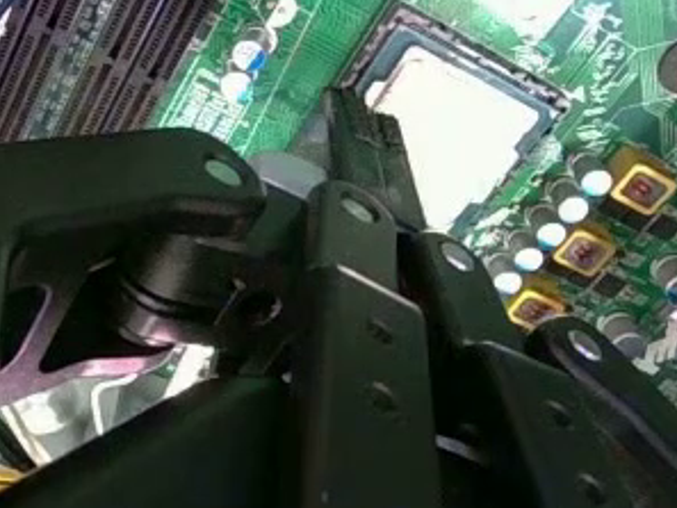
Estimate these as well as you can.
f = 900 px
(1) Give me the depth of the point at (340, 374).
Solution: 83 mm
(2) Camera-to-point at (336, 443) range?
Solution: 75 mm
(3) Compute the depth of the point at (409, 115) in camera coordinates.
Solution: 177 mm
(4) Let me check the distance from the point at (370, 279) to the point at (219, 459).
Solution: 35 mm
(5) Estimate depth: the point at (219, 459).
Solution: 77 mm
